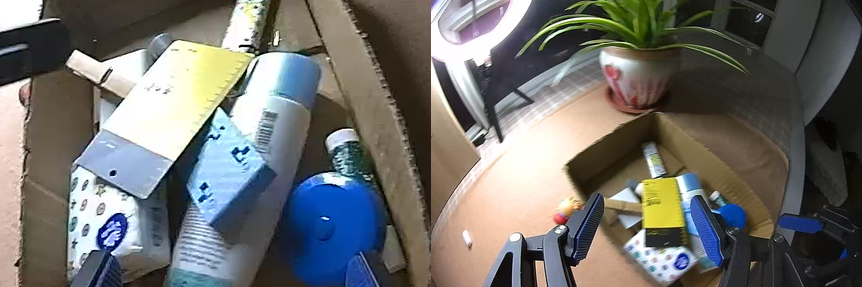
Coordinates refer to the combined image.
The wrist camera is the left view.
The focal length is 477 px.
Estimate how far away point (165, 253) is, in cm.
20.9
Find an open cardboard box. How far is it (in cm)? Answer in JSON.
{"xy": [373, 96], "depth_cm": 19.5}
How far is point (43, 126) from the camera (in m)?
0.249
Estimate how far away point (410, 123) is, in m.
0.236
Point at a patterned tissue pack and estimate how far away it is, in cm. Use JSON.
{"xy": [114, 224], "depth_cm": 20.8}
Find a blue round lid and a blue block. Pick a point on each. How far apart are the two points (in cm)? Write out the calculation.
Blue round lid: at (332, 228), depth ≈ 19.2 cm
Blue block: at (229, 177), depth ≈ 20.2 cm
Gap across the image ≈ 4.7 cm
Depth gap = 20.2 - 19.2 = 1.0 cm
Straight-line distance = sqrt(gap across the image^2 + depth gap^2) = sqrt(4.7^2 + 1.0^2) = 4.8 cm
